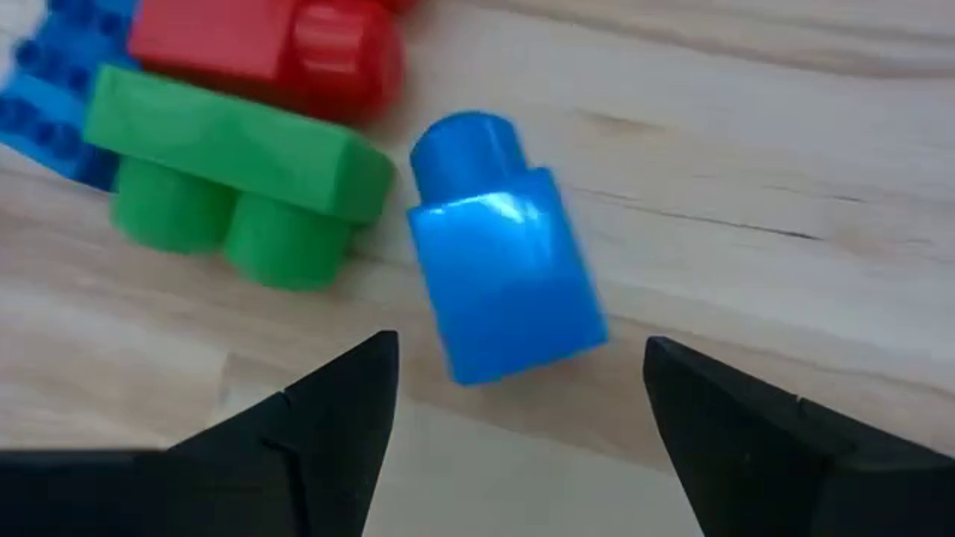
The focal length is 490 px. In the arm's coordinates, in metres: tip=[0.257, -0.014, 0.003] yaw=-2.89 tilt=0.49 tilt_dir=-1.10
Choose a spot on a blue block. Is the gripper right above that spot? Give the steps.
Blue block: pixel (515, 305)
Going straight down, the gripper lands at: (525, 352)
Offset right in the picture ≈ -0.002 m
Offset up in the picture ≈ 0.010 m
Picture right, in the arm's axes = (cos(yaw), sin(yaw)) = (cos(-2.89), sin(-2.89)) = (-0.969, -0.249)
Picture up, in the arm's axes = (-sin(yaw), cos(yaw)) = (0.249, -0.969)
Move = offset right × picture right + offset up × picture up = -0.002 × (-0.969, -0.249) + 0.010 × (0.249, -0.969) = (0.004, -0.009) m
Target = tip + move = (0.257, -0.014) + (0.004, -0.009) = (0.261, -0.023) m
Length of the move = √(0.004² + (-0.009)²) = 0.010 m
Lined up (within 0.02 m)? 0.010 < 0.02, so yes
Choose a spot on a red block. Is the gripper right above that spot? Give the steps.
Red block: pixel (300, 54)
Going straight down, the gripper lands at: (525, 352)
Offset right in the picture ≈ -0.051 m
Offset up in the picture ≈ 0.068 m
Picture right, in the arm's axes = (cos(yaw), sin(yaw)) = (cos(-2.89), sin(-2.89)) = (-0.969, -0.249)
Picture up, in the arm's axes = (-sin(yaw), cos(yaw)) = (0.249, -0.969)
Move = offset right × picture right + offset up × picture up = -0.051 × (-0.969, -0.249) + 0.068 × (0.249, -0.969) = (0.066, -0.053) m
Target = tip + move = (0.257, -0.014) + (0.066, -0.053) = (0.323, -0.067) m
Length of the move = √(0.066² + (-0.053)²) = 0.085 m
Lined up (within 0.02 m)? 0.085 ≥ 0.02, so no
